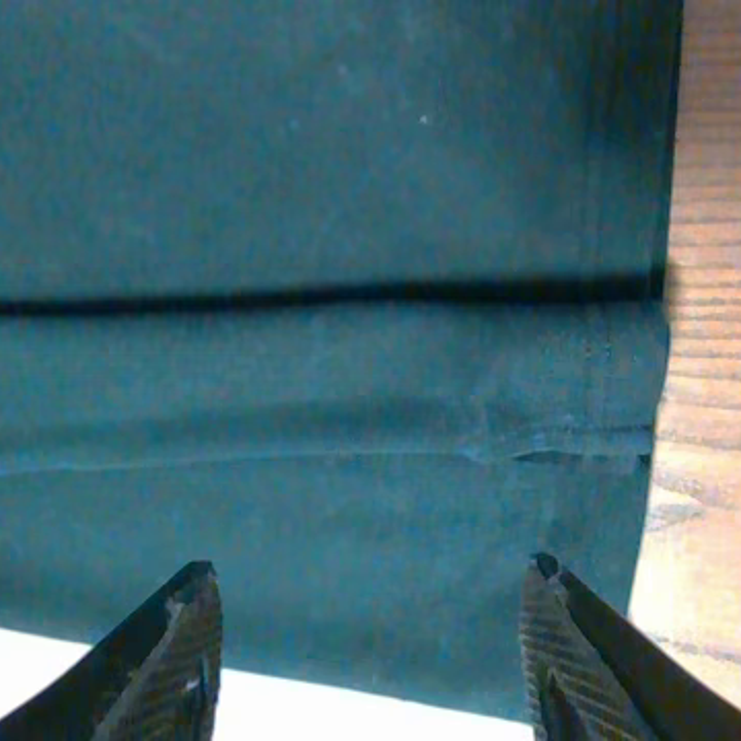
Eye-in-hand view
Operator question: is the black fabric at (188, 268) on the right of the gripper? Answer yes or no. no
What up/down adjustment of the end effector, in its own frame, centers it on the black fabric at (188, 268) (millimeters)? up by 11 mm
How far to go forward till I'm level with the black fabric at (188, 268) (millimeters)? 135 mm
